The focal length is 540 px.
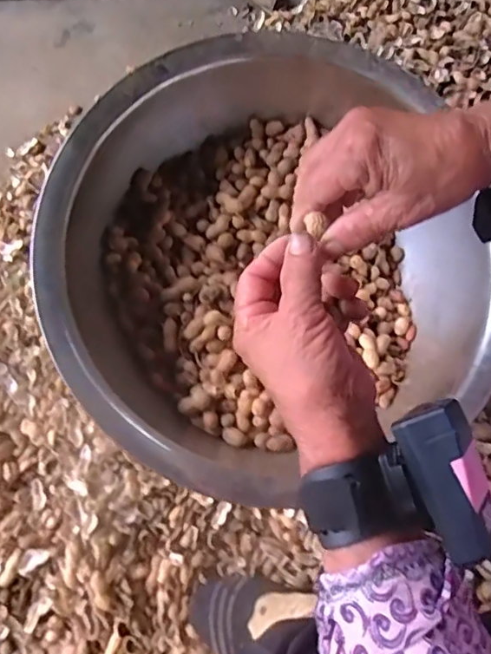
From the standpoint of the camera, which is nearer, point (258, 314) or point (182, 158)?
point (258, 314)

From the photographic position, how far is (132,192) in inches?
23.83

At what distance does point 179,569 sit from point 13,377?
311 millimetres

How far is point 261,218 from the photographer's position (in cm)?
63.3

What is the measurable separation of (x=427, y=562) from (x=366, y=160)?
0.657 feet

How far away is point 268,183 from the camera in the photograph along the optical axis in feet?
2.075

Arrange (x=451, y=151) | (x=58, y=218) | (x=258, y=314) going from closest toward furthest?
(x=451, y=151)
(x=258, y=314)
(x=58, y=218)

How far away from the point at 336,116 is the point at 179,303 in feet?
0.937

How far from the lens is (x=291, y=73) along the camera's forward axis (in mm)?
563

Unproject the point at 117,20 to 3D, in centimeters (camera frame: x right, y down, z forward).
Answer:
(-21.7, -52.5, 85.4)

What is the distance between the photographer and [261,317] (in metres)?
0.321

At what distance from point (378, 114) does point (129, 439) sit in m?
0.331

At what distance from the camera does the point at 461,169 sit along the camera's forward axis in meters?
0.276

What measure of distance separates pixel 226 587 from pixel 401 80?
59.6 cm

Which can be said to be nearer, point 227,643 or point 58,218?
point 58,218

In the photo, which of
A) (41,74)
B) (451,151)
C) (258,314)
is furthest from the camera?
(41,74)

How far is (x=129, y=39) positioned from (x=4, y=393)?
593mm

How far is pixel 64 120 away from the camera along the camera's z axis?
0.823 metres

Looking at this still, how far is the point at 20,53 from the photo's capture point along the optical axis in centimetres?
85.6

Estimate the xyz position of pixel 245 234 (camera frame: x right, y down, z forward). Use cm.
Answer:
(0.2, -11.3, 62.2)

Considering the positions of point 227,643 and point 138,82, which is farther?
point 227,643

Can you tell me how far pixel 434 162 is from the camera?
0.274 m

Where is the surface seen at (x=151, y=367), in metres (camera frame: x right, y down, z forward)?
(-0.096, 0.034, 0.580)
